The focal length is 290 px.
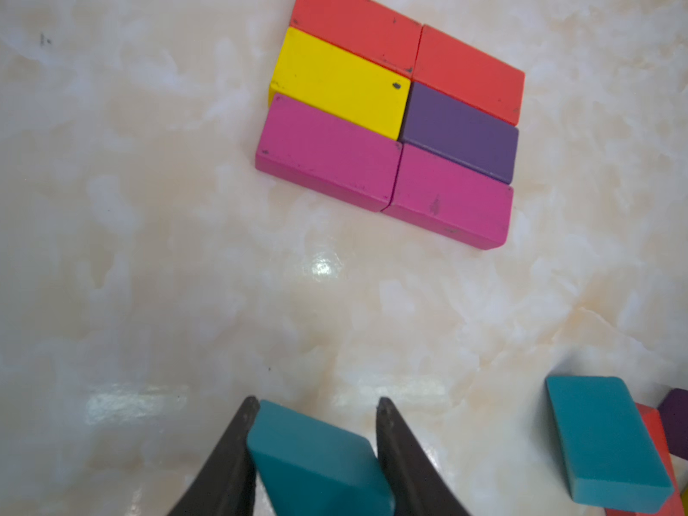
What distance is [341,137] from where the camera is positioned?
0.123m

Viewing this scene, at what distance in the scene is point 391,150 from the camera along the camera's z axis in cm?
13.0

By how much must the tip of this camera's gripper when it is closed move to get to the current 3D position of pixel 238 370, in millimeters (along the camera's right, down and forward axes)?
(-36, -5, 21)

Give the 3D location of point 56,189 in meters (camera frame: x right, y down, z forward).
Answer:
(-0.112, -0.025, 0.103)

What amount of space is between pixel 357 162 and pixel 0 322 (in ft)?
0.479

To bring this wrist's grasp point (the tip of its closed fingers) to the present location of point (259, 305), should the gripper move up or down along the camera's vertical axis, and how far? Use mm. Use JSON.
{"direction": "up", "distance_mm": 30}

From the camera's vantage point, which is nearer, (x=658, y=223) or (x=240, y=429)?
(x=240, y=429)

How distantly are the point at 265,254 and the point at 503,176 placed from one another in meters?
0.118

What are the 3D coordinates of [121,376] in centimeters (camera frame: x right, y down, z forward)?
(-8.5, 4.2, 10.4)

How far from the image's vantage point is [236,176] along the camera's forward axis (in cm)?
12.3

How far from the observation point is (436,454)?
138 mm

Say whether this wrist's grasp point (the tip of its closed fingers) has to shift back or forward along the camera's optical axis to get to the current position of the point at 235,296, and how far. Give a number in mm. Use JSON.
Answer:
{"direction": "forward", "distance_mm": 23}

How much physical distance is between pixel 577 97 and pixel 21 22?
0.283 m

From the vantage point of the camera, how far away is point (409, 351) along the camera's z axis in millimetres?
139

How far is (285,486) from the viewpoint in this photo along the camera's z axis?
0.236 ft

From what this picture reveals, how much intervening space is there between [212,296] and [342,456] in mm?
74

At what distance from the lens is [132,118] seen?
0.369ft

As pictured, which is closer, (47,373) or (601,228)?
(47,373)

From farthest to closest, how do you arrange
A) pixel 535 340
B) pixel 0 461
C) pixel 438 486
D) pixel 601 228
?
1. pixel 601 228
2. pixel 535 340
3. pixel 0 461
4. pixel 438 486

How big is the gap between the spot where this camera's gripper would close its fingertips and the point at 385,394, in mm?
47

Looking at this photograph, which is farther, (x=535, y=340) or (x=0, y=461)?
(x=535, y=340)

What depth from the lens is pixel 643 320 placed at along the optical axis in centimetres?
18.3

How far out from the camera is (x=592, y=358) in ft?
0.556

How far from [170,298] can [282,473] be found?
76 mm

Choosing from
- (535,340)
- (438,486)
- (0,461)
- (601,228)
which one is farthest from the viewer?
(601,228)

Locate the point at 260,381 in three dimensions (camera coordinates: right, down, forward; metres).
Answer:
(-0.035, 0.048, 0.119)

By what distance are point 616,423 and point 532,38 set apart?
19.5 centimetres
